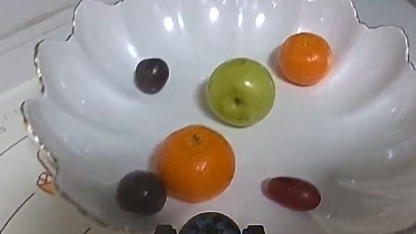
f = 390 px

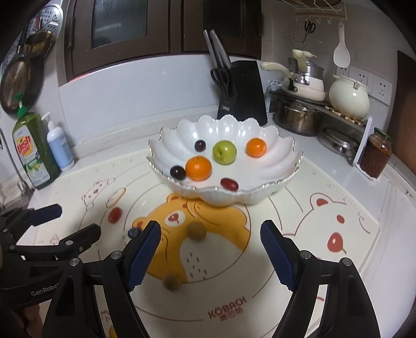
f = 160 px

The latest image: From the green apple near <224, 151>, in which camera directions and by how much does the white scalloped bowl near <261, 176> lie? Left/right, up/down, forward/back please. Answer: 73 mm to the right, 47 mm down, 6 mm back
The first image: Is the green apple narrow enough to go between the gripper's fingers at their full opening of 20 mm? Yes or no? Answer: no
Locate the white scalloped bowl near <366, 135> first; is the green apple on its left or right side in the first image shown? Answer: left
